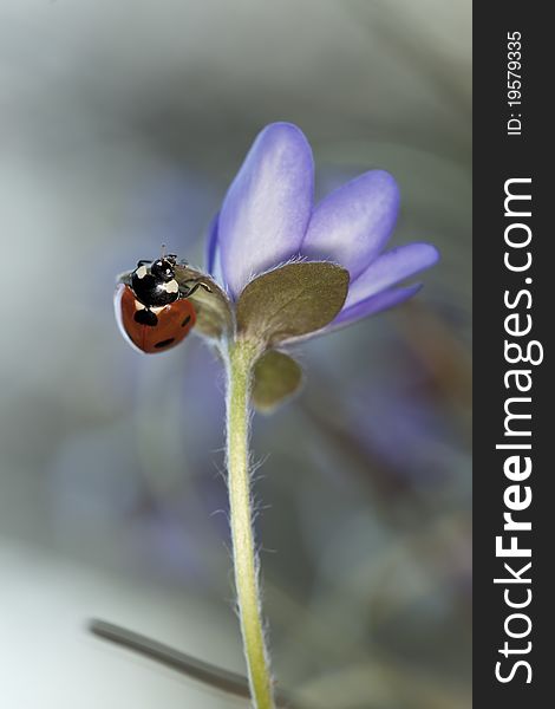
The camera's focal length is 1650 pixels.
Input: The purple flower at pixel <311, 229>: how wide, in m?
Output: It's about 0.015 m across.
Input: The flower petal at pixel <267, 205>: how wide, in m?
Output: It's about 0.006 m across.
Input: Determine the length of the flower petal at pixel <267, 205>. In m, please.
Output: Estimated 0.012 m.
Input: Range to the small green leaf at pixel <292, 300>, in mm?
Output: 115 mm or so.
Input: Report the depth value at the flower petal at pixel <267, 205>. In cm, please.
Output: 11.3 cm from the camera.
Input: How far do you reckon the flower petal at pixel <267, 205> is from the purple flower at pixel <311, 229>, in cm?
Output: Looks like 0.4 cm.
